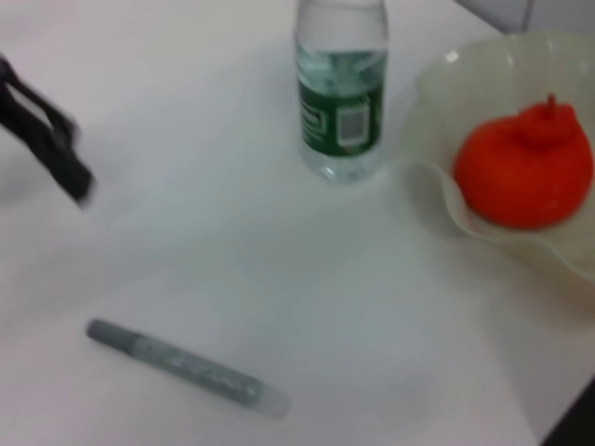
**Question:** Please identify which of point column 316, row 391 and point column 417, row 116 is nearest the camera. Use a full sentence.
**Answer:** From the camera's viewpoint, the closer of point column 316, row 391 and point column 417, row 116 is point column 316, row 391.

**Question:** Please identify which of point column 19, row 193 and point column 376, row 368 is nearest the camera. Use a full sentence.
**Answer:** From the camera's viewpoint, the closer of point column 19, row 193 and point column 376, row 368 is point column 376, row 368.

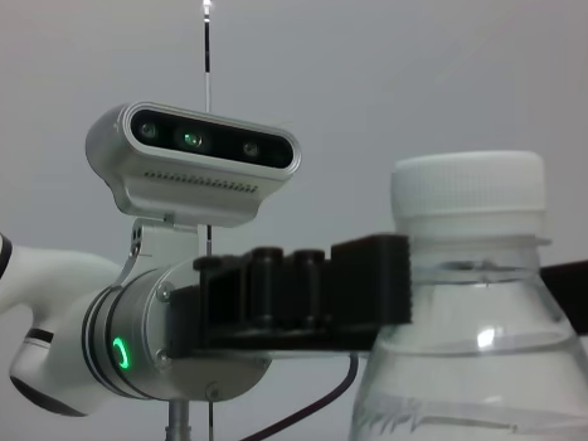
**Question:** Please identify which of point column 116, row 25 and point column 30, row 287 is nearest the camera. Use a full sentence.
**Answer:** From the camera's viewpoint, the closer of point column 116, row 25 and point column 30, row 287 is point column 30, row 287.

